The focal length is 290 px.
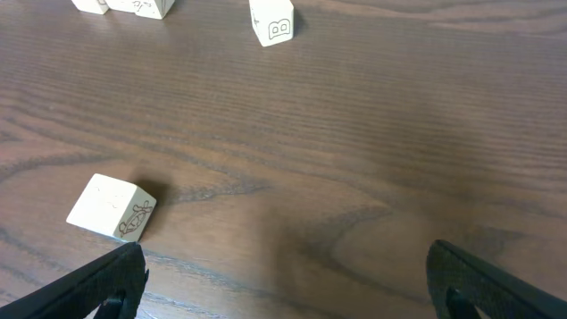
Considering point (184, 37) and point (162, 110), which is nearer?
point (162, 110)

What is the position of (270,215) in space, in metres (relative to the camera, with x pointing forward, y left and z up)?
(0.187, 0.008, -0.036)

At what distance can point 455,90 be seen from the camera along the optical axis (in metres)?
0.228

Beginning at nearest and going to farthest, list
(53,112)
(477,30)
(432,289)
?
(432,289), (53,112), (477,30)

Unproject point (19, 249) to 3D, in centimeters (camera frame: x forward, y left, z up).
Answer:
(18.0, 16.7, -5.7)

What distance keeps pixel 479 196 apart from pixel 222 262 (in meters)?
0.170

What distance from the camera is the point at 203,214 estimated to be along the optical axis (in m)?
0.188

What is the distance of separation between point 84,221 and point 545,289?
0.859 feet

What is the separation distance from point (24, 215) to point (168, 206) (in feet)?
0.315

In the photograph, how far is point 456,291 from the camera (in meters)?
0.081

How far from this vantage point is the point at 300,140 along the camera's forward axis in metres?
0.211

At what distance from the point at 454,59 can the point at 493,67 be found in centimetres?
3.0

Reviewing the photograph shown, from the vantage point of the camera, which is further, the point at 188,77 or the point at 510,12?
the point at 510,12

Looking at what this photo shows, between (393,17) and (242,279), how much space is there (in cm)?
25.7

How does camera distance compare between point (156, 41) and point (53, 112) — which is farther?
point (156, 41)

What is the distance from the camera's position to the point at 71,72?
24.4 cm

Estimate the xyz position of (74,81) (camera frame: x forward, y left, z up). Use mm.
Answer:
(239, 176, 65)

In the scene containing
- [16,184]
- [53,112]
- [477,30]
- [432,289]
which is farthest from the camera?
[477,30]

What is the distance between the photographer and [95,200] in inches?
6.43

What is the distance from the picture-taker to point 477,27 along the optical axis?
259mm

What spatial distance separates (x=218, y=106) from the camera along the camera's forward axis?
22.6cm

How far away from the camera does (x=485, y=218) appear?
0.183 meters

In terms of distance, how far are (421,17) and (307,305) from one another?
0.263 metres
